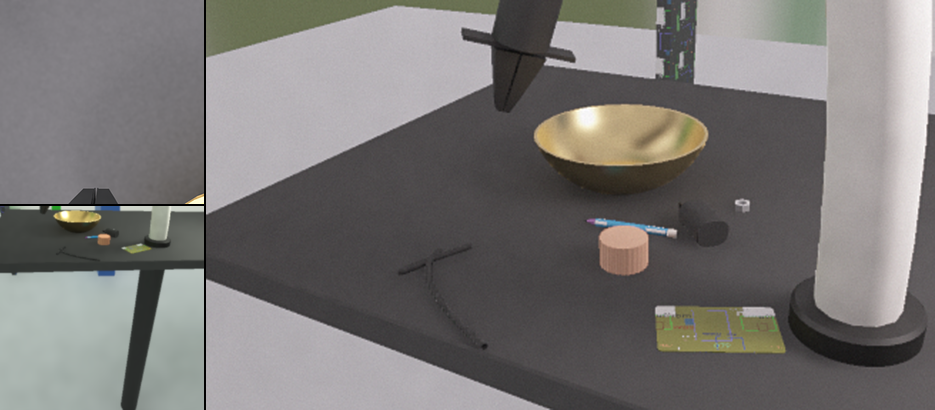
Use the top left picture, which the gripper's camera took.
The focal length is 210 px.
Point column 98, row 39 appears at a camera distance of 7.1 inches.
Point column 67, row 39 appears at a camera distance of 7.5 inches.
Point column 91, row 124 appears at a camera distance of 7.5 inches.
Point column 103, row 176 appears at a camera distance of 7.5 inches.
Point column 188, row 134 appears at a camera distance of 6.3 inches.
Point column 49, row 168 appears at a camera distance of 8.3 inches.
